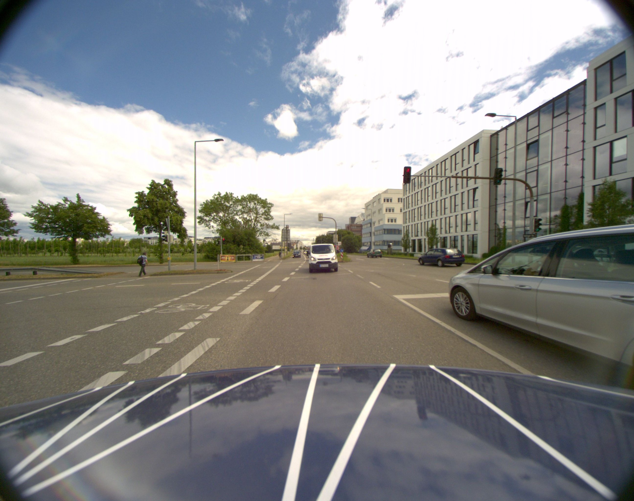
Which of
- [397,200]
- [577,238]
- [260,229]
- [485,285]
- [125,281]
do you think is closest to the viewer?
[485,285]

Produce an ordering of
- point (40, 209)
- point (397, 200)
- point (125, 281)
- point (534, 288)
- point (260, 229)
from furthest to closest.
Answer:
point (397, 200) → point (260, 229) → point (40, 209) → point (125, 281) → point (534, 288)

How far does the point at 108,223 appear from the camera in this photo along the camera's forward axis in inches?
1137

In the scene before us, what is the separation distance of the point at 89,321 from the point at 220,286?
5469mm

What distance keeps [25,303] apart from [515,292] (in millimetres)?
15881

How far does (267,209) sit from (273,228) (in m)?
4.38

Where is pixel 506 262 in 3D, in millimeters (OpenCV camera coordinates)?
(3054, 156, 3608)

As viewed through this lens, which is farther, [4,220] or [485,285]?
[4,220]

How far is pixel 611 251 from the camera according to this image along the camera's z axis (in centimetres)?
245

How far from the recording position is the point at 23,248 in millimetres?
57748

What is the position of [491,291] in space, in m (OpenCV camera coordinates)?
(2.93, 0.65, 3.77)

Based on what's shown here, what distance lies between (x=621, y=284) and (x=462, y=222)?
129ft

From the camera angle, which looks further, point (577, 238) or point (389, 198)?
point (389, 198)

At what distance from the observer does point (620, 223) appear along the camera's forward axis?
615 inches

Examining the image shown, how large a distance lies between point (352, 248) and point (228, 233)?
41.1 m

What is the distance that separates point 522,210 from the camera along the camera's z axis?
2996 cm

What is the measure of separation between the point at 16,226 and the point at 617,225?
59.9 meters

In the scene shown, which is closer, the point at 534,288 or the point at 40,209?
the point at 534,288

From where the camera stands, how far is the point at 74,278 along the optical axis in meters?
16.3

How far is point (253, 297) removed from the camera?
8172 millimetres

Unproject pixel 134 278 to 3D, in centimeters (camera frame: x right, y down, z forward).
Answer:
(-1325, 183, 1609)

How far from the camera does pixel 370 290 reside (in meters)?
8.65

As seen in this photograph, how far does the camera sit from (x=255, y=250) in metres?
39.1
